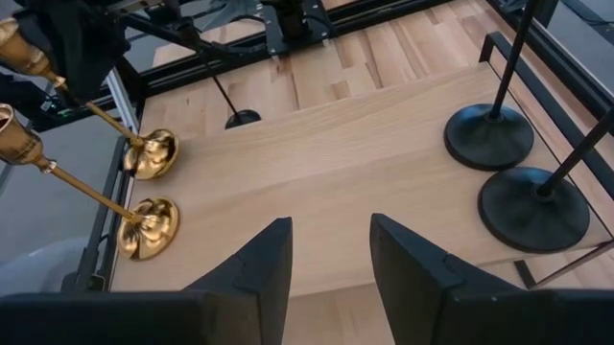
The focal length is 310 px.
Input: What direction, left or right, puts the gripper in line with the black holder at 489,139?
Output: right
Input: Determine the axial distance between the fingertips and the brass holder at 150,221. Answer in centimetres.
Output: 16.6
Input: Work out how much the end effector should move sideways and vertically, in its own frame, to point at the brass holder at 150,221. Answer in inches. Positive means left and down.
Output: [6.3, 3.6]
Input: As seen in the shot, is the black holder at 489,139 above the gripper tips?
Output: yes
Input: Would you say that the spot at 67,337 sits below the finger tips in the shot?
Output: yes
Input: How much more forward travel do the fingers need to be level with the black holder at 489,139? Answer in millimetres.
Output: 156
